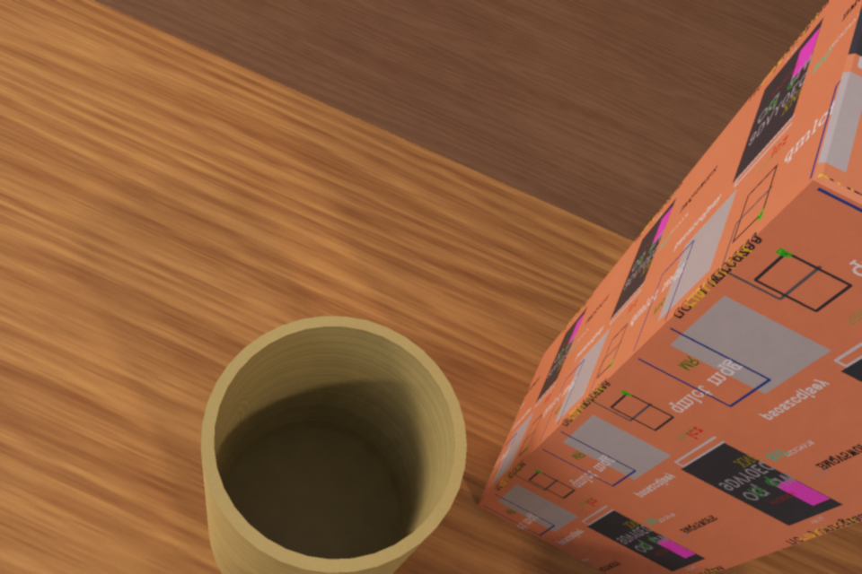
Operator: Which has the lower depth value, the surface at [446, 396] or the surface at [168, 217]?
Robot: the surface at [446, 396]
Operator: What distance is the surface at [514, 157] from the camera at? A rough figure will do.
Robot: 51in
Operator: Is the surface at [407, 538] at less than 5in from the camera? Write 1 for yes and 0 for no.
Robot: 0
Operator: whats closer to the camera the surface at [243, 435] or the surface at [534, 138]
Robot: the surface at [243, 435]
